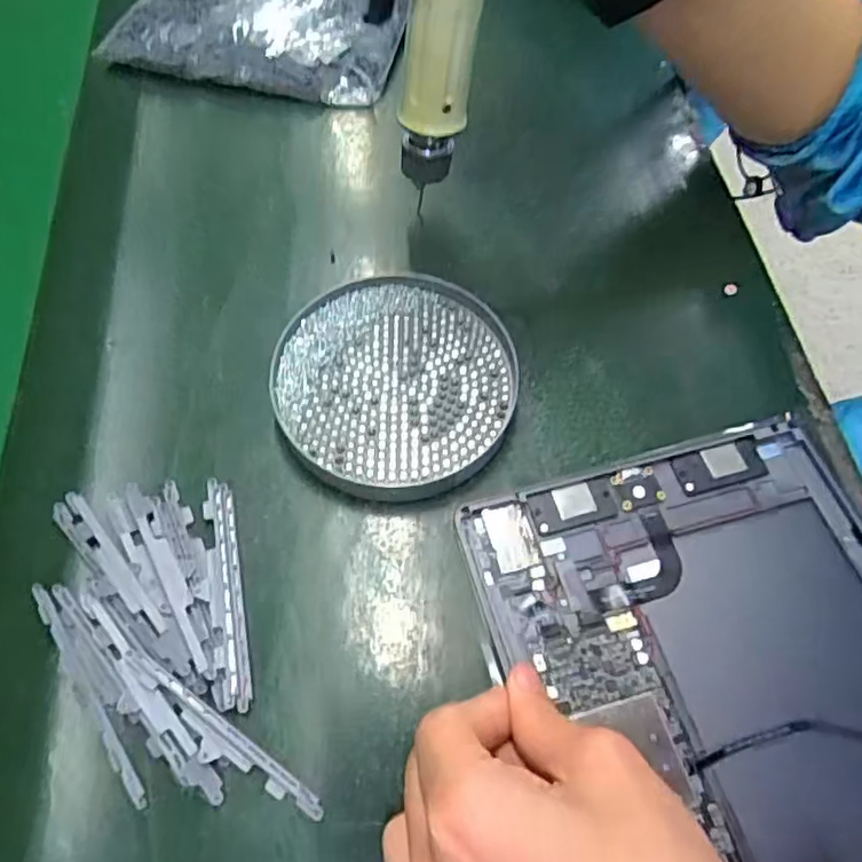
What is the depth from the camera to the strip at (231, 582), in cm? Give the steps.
Edges: (220, 482), (234, 712)
True size parallel to the image plane ≈ 9.5 cm
Size in pixels = √((234 − 220)² + (712 − 482)²) = 230 px
Focal length ≈ 700 px
Depth = focal length × true size / size in pixels = 700 × 9.5 / 230 = 28.9 cm
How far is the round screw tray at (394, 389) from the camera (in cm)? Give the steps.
Edges: (268, 389), (519, 389)
True size parallel to the image plane ≈ 12.3 cm
Size in pixels = 519 − 268 = 251 px
Depth = focal length × true size / size in pixels = 700 × 12.3 / 251 = 34.3 cm
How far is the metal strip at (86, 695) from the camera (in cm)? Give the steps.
Edges: (37, 585), (146, 805)
True size parallel to the image plane ≈ 9.5 cm
Size in pixels = √((146 − 37)² + (805 − 585)²) = 246 px
Depth = focal length × true size / size in pixels = 700 × 9.5 / 246 = 27.0 cm
